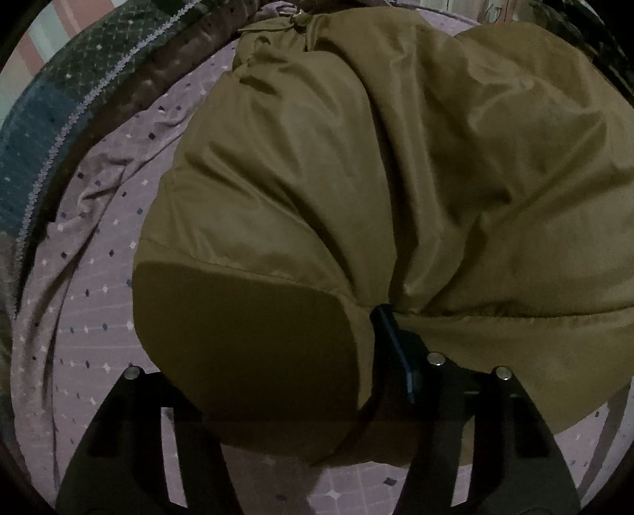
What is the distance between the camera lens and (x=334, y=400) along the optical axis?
67 mm

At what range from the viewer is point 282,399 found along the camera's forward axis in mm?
64

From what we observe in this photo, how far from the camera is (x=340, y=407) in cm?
6.7

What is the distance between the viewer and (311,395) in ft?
0.217

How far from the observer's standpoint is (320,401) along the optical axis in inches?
2.62
